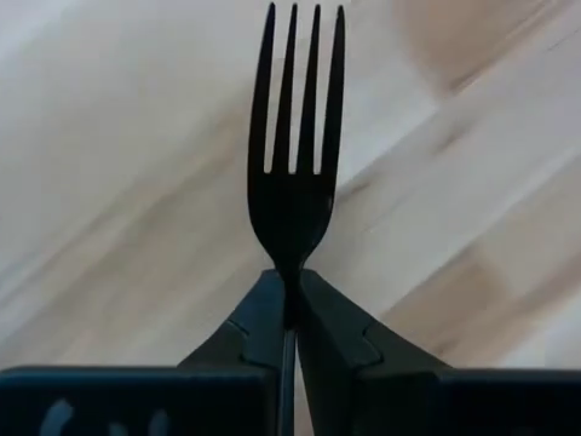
How far is point (527,109) from where the picture was taken? Roughly is fine. Answer: 6 in or so.
Estimate depth: point (53,200). Roughly is fine. Answer: Roughly 4 in.
Is it point (259,342) or point (517,63) that's closer to the camera? Answer: Point (259,342) is the nearer one.
Is point (187,388) located more distant from the camera compared to point (415,322)? True or false? Answer: false
Could you work out the distance between point (53,200) and point (259,342)? Roughly is fine. Answer: Estimated: 3 in.
For this image, is point (64,162) less than 6 in away from the camera? True or false? Answer: true
